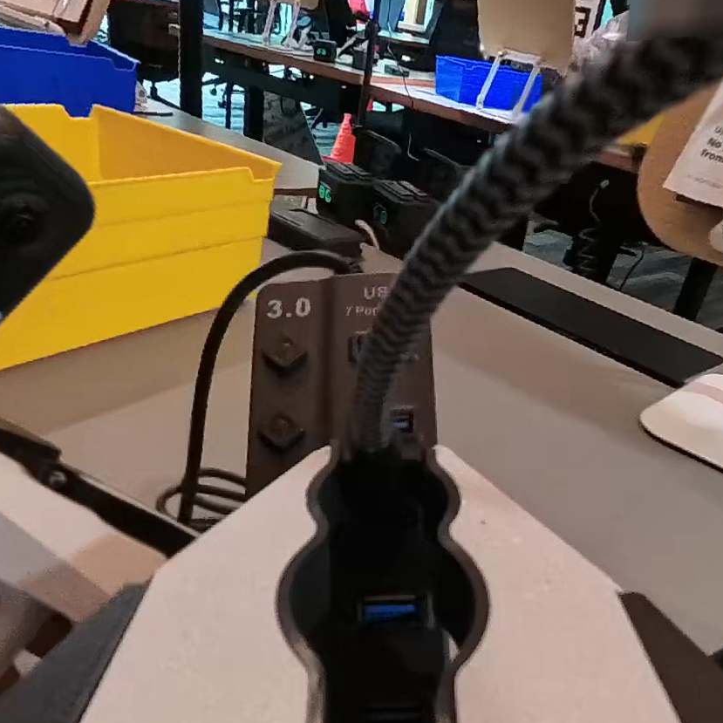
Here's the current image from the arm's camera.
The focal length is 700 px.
**Is the spot at pixel (323, 440) more in the foreground than the spot at pixel (171, 273)? (Y/N)**
Y

**Is the spot at pixel (64, 293) more in the foreground than the spot at pixel (169, 460)? (Y/N)**
N

**Is the spot at pixel (358, 582) more in the foreground than the spot at pixel (238, 323)? (Y/N)**
Y

